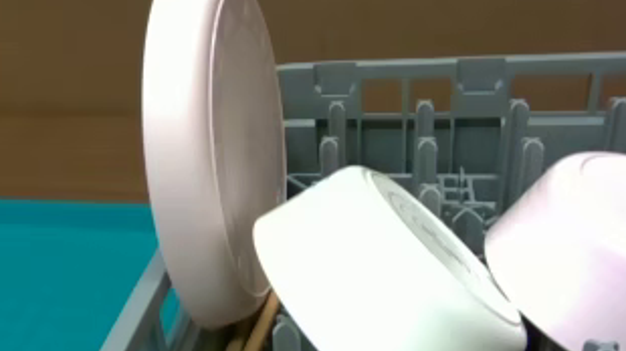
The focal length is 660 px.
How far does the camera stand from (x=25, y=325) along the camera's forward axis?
0.38 meters

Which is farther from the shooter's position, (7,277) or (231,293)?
(7,277)

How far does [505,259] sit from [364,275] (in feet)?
0.28

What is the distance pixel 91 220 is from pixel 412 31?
329mm

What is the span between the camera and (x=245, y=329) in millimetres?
326

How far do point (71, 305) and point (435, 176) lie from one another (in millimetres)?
262

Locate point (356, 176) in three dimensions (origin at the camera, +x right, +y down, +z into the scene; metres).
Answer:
(0.016, 0.001, 0.273)

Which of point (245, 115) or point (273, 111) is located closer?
point (245, 115)

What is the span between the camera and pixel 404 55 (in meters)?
0.62

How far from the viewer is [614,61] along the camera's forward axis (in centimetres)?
45.8

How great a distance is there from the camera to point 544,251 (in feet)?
0.93

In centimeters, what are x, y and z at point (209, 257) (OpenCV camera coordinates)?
(-4.2, 3.2, 25.6)

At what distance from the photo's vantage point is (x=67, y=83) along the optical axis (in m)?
0.69

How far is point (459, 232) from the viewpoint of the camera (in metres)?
0.42

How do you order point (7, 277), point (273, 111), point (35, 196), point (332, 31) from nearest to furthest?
point (273, 111) < point (7, 277) < point (35, 196) < point (332, 31)

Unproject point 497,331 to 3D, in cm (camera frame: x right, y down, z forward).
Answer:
(6.2, 5.4, 24.1)

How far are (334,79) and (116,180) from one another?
21.1cm

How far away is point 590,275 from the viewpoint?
0.27 metres

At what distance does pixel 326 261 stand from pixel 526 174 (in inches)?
9.59

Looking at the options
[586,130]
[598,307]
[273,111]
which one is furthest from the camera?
[586,130]

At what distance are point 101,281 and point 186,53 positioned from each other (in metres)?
0.22

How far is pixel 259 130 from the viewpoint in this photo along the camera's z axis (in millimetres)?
321

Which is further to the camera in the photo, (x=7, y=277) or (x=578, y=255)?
(x=7, y=277)
